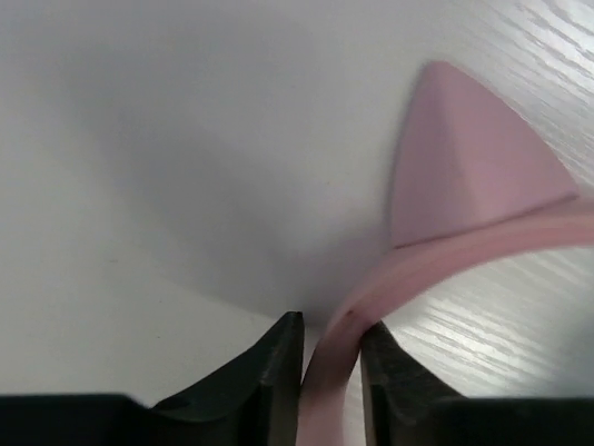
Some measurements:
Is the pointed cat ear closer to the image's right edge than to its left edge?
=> yes
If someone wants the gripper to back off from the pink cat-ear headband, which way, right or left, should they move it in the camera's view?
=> left
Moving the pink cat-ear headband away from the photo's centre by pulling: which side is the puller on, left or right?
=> right
